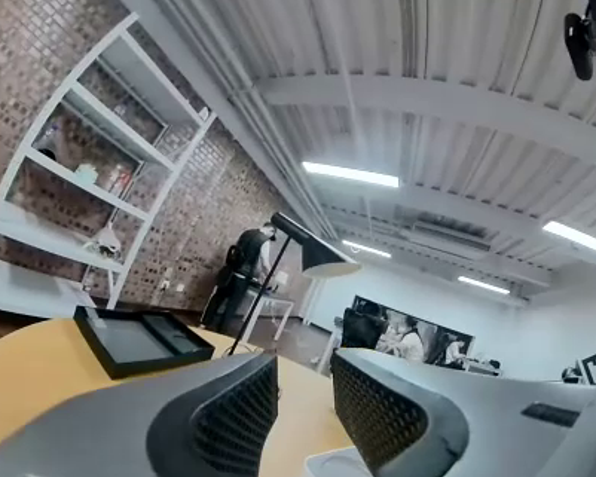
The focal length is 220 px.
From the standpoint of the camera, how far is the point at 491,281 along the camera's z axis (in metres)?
4.004

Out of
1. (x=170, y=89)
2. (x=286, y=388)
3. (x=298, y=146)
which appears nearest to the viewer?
(x=286, y=388)

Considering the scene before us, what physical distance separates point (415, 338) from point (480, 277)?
3.107 meters

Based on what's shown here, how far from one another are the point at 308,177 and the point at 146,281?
2.923 m

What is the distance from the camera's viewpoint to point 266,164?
3414 millimetres

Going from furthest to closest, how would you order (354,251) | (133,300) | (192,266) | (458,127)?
(354,251) → (192,266) → (133,300) → (458,127)

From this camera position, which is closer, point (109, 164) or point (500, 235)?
point (109, 164)

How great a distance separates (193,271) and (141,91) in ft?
6.940

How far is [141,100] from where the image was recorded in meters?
1.598

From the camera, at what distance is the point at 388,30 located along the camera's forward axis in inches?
50.93

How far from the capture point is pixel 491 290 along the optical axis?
156.73 inches

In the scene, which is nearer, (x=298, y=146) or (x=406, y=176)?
(x=406, y=176)

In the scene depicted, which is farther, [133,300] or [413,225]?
[413,225]

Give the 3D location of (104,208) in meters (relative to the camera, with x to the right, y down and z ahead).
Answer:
(-1.738, -0.254, 1.678)

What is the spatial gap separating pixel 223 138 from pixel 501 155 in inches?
128.18

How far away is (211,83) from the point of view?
7.087 ft

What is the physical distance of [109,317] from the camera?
47.6 cm

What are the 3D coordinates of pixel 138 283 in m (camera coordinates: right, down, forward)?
(-1.718, 0.488, 2.154)

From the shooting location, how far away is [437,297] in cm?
444.9

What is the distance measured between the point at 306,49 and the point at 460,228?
142.21 inches

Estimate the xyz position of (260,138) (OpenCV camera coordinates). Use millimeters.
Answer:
(-520, -1369, 2925)

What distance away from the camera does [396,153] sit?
2643 mm

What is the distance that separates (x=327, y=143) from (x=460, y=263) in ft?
12.648
